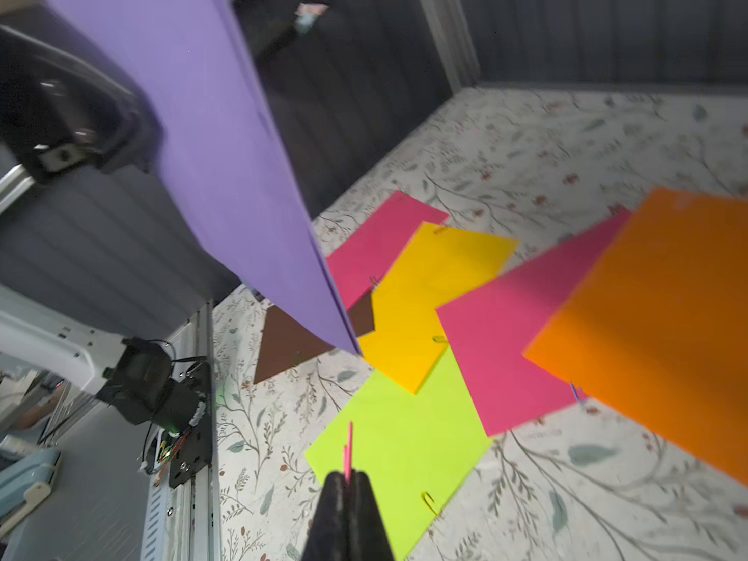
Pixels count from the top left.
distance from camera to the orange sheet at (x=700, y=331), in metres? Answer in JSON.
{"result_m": 0.251}
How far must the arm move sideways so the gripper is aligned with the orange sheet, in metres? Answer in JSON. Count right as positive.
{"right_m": 0.255}
